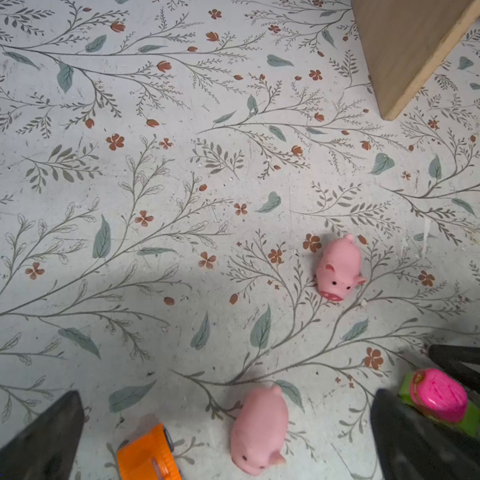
* **the pink plastic toy pig at pixel column 258, row 430 span across (cm):** 3.3
* **the orange vehicle z-depth (cm):** 15.2
* **measured depth of the pink plastic toy pig at pixel column 258, row 430 (cm):** 17.4
